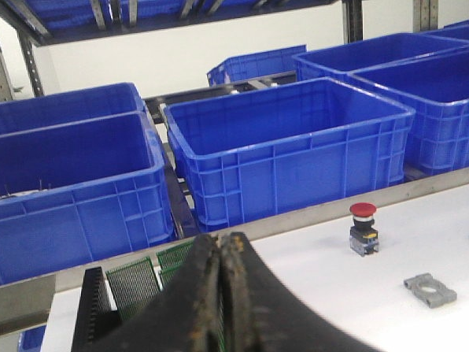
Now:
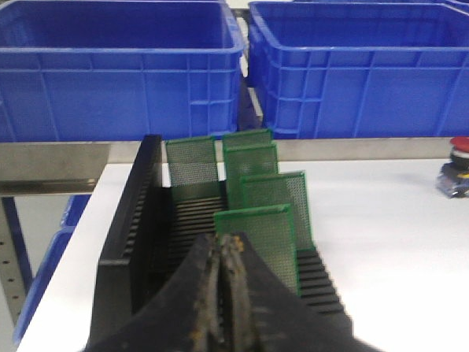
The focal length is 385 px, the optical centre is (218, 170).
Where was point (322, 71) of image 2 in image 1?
[235, 168]
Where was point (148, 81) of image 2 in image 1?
[81, 210]
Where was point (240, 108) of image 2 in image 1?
[173, 206]
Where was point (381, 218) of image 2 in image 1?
[310, 292]
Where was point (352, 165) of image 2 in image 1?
[281, 239]
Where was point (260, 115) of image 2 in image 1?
[193, 208]
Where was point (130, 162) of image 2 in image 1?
[78, 286]
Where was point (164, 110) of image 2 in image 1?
[102, 231]
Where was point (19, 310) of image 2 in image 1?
out of view
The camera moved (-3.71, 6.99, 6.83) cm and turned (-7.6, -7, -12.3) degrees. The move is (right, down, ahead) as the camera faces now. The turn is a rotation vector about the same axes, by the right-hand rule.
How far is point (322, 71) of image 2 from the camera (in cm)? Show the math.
In image 1: (235, 168)
Lens distortion: small
Corrected for the turn = (235, 168) rotated by (7.6, 7, 12.3) degrees = (288, 125)
Shift in y = 125 - 71 = 54 px
Pixels from centre = 125 - 170 = -45 px
Depth = (focal length × move down - pixels from centre × move ahead) / shift = (385 × 6.99 - (-45) × 6.83) / 54 = (2691.15 - (-307.35)) / 54 = 2998.5 / 54 = 55.5 cm
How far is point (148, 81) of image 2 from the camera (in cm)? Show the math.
In image 1: (81, 210)
Lens distortion: small
Corrected for the turn = (81, 210) rotated by (7.6, 7, 12.3) degrees = (132, 135)
Shift in y = 135 - 81 = 54 px
Pixels from centre = 135 - 170 = -35 px
Depth = (focal length × move down - pixels from centre × move ahead) / shift = (385 × 6.99 - (-35) × 6.83) / 54 = (2691.15 - (-239.05)) / 54 = 2930.2 / 54 = 54.3 cm
